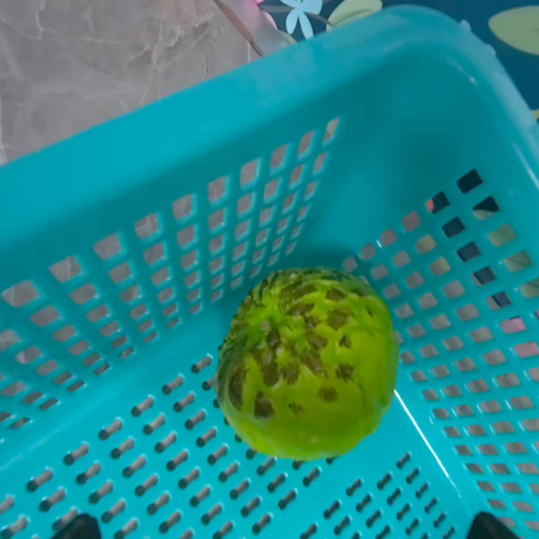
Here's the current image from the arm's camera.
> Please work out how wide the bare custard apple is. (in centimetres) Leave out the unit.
6.5
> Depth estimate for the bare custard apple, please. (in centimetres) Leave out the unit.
12.6
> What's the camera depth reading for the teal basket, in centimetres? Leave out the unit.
10.0
